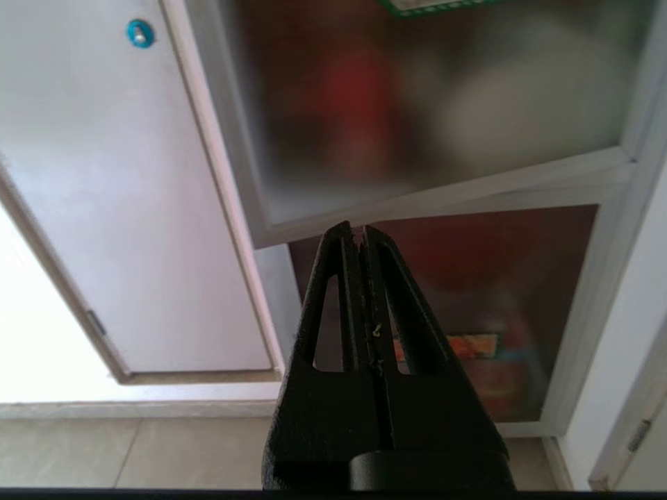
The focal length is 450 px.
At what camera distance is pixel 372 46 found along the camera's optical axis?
1.761 ft

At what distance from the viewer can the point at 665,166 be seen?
2.292 feet

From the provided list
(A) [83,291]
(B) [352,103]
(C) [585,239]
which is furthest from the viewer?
(A) [83,291]

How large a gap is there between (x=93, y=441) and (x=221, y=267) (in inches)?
34.65

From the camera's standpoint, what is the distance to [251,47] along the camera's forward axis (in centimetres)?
50.9

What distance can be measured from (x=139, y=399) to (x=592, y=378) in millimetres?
1370

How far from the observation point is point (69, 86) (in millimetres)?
921

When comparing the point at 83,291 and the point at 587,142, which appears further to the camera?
the point at 83,291

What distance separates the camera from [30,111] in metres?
0.96

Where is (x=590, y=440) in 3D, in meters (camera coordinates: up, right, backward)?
(-0.437, 0.587, -1.045)

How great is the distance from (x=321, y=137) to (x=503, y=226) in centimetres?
40.9

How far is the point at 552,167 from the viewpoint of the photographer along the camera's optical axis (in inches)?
27.53

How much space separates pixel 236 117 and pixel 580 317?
79.0cm

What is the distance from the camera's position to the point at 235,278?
121.6 centimetres

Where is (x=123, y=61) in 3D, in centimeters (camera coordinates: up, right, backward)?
(37.9, -42.3, -88.6)

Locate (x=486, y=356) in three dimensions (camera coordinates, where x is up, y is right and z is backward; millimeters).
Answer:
(-242, 345, -1037)

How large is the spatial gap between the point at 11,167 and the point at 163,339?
2.069 feet

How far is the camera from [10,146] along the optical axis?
1.01m

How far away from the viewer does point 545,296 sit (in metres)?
0.92

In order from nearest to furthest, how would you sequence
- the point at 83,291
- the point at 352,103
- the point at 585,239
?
1. the point at 352,103
2. the point at 585,239
3. the point at 83,291

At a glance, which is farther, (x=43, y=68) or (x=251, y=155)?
(x=43, y=68)

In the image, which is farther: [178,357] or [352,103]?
[178,357]

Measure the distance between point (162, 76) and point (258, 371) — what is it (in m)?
0.93
